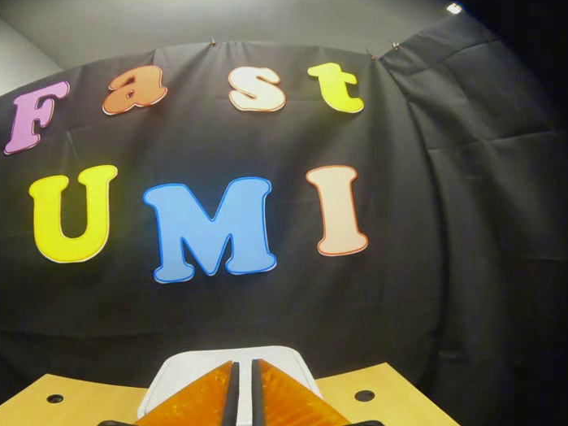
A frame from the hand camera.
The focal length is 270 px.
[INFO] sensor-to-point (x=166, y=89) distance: 70 cm
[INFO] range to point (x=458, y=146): 75 cm
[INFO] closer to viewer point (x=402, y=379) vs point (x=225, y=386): point (x=225, y=386)
